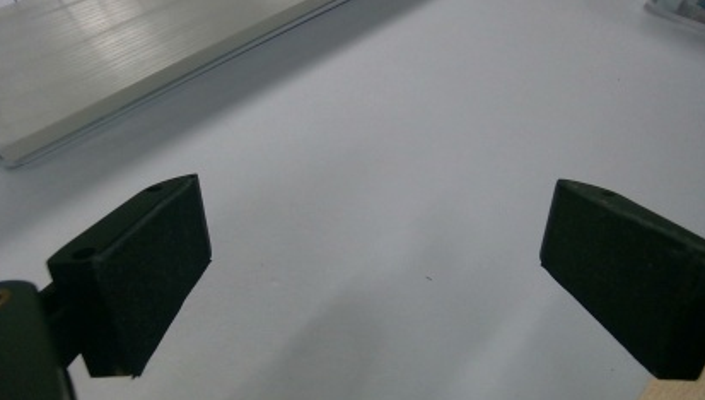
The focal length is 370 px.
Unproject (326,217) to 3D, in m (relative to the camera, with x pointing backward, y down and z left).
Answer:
(-0.174, 0.008, 0.012)

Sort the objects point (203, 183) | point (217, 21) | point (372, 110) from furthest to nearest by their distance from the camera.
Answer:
1. point (217, 21)
2. point (372, 110)
3. point (203, 183)

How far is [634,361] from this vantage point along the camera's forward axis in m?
0.136

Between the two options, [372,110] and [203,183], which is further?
[372,110]

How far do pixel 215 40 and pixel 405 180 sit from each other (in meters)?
0.152

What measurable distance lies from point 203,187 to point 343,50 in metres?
0.132

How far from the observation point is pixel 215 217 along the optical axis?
0.573ft

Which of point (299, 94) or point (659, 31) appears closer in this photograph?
point (299, 94)

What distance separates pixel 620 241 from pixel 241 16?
255 mm

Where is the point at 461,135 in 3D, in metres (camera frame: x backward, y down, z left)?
(-0.202, -0.035, -0.059)

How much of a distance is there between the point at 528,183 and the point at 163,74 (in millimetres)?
213

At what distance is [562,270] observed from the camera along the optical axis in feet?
0.288

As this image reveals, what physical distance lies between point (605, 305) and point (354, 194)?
4.69 inches

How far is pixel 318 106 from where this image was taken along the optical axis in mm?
218

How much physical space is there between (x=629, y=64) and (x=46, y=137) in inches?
13.56

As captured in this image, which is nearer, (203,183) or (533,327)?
(533,327)

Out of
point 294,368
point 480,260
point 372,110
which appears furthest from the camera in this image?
point 372,110

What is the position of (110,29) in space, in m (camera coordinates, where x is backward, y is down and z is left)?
(-0.244, -0.113, 0.161)

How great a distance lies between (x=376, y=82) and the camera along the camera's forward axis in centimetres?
22.9

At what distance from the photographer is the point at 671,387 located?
0.133 m

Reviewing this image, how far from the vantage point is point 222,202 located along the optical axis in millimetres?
180

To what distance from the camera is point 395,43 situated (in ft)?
0.827

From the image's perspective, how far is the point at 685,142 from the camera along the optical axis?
0.648ft
